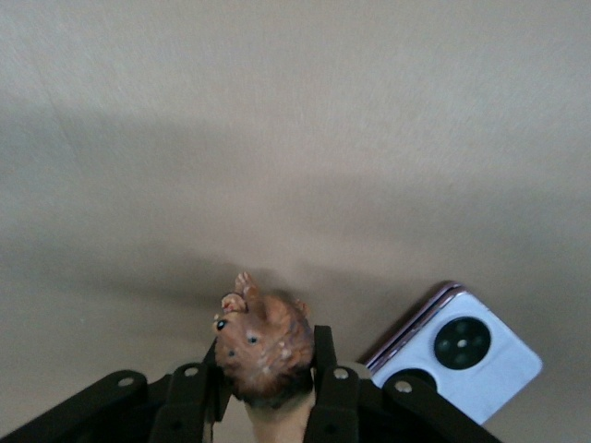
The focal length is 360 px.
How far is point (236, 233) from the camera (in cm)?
18.3
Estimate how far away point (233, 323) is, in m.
0.121
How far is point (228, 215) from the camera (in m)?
0.180
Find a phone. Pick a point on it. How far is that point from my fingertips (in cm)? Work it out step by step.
Where the fingertips would meet: at (275, 360), depth ≈ 16.4 cm
Phone: at (466, 351), depth ≈ 19.1 cm
Ahead = object depth - fingertip depth = 19.1 - 16.4 = 2.7 cm
Right of the fingertips ≈ 10.1 cm
Down from the fingertips ≈ 0.6 cm
Total distance = √(ahead² + right² + down²) = √(2.7² + 10.1² + 0.6²) = 10.5 cm
